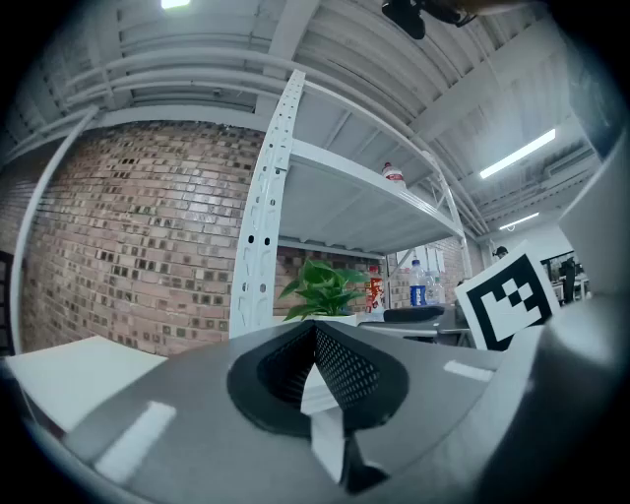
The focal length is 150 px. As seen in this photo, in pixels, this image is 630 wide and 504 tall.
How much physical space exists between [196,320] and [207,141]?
117.6 centimetres

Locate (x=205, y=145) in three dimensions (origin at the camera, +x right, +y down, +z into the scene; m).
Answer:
(-0.781, -0.745, 0.781)

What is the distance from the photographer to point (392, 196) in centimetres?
35.7

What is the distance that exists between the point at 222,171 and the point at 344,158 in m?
0.882

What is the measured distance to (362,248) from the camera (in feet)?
3.207

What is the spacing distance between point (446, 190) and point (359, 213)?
68.6 cm

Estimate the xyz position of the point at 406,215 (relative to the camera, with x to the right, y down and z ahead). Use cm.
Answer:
(35.0, -13.3, 51.2)

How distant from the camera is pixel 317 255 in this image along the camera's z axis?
938 mm

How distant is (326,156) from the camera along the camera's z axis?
0.910 feet

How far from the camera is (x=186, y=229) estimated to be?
64.9cm

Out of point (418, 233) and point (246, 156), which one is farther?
point (246, 156)

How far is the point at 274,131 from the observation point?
9.48 inches

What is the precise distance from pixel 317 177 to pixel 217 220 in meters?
0.665

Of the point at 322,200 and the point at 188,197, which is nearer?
the point at 322,200

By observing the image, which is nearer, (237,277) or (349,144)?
(237,277)

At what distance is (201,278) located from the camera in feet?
2.078

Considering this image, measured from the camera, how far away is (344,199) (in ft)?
1.467
